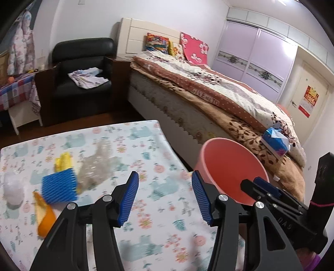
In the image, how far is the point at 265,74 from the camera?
1.74m

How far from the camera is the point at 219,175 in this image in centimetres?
41.7

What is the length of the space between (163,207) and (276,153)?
52.4 centimetres

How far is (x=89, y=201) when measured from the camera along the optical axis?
17.7 cm

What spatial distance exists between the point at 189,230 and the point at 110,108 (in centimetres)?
126.9

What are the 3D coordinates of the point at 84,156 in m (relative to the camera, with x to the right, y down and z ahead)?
(-0.178, 0.033, 0.240)

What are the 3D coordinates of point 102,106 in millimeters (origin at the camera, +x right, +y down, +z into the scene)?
(-612, -342, 1091)

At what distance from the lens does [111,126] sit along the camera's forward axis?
0.32 m

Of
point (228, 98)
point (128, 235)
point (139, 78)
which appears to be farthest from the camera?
point (139, 78)

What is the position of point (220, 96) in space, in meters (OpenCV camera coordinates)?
(0.282, -0.236, 0.595)

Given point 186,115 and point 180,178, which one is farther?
point 186,115

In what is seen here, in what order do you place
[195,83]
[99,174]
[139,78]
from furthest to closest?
[139,78], [195,83], [99,174]

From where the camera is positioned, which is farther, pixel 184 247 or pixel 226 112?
pixel 226 112

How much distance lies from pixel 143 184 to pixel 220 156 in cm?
25.9

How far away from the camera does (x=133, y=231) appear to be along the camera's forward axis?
16.1 centimetres

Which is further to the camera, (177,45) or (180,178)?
(177,45)

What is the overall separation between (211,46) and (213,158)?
2982 millimetres

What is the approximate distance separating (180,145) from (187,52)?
1.81m

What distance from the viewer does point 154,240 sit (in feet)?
0.52

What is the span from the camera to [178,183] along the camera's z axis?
0.25m

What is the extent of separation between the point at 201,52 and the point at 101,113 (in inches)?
84.48

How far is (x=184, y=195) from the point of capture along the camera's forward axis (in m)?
0.23

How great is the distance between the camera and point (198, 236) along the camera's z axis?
17.2cm
